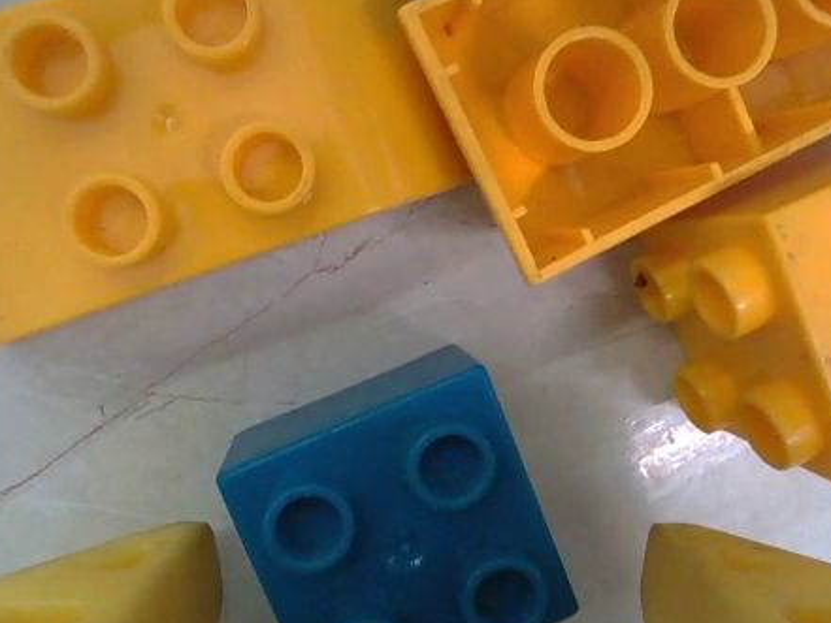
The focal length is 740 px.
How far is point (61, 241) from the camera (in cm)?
7.5
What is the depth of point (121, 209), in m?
0.075
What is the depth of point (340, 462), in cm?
8.1
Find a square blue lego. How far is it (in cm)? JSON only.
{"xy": [398, 531], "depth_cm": 8.2}
